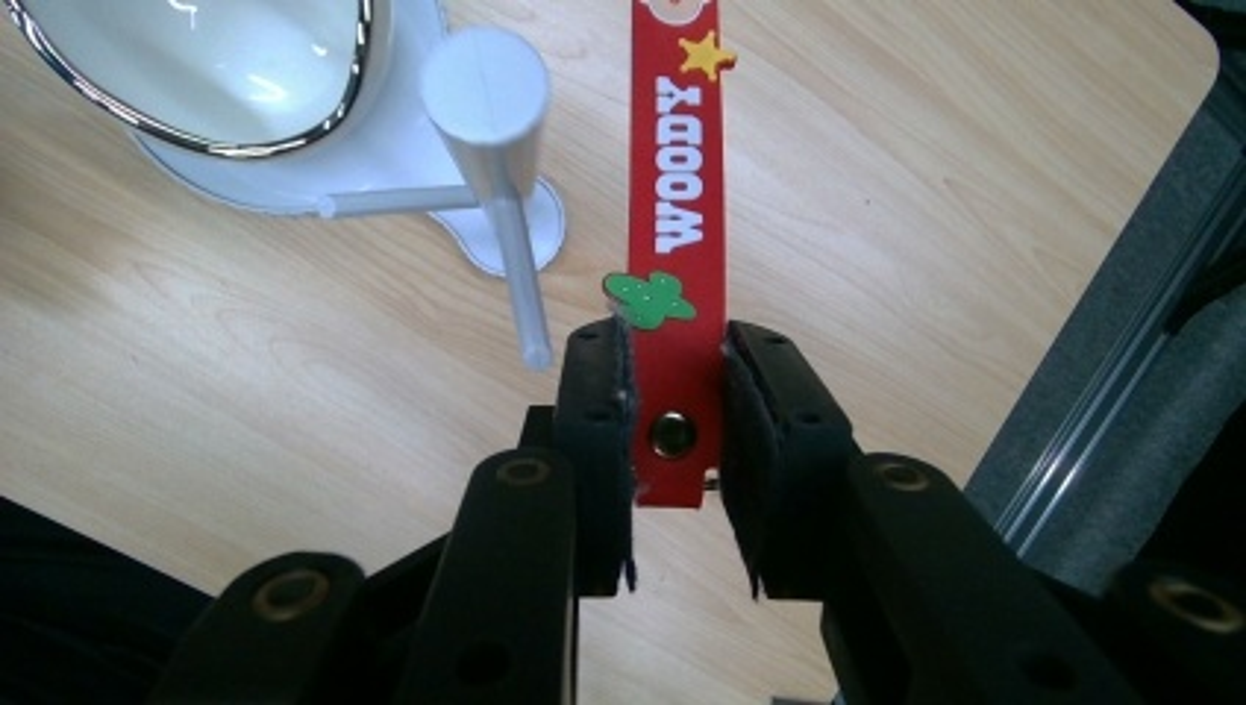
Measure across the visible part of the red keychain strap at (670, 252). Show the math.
True span ≈ 1.5 cm
Edge pixels: (631, 252), (725, 254)
Span in pixels = √((725 − 631)² + (254 − 252)²) = 94 px
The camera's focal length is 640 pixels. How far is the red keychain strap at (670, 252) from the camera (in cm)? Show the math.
Depth = focal length × true span ÷ span in pixels = 640 × 1.5 ÷ 94 = 10.2 cm
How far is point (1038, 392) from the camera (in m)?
1.153
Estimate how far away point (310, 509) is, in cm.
35.2
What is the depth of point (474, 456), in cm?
36.3
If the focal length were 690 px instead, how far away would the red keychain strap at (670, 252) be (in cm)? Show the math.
Depth = focal length × true span ÷ span in pixels = 690 × 1.5 ÷ 94 = 11.0 cm
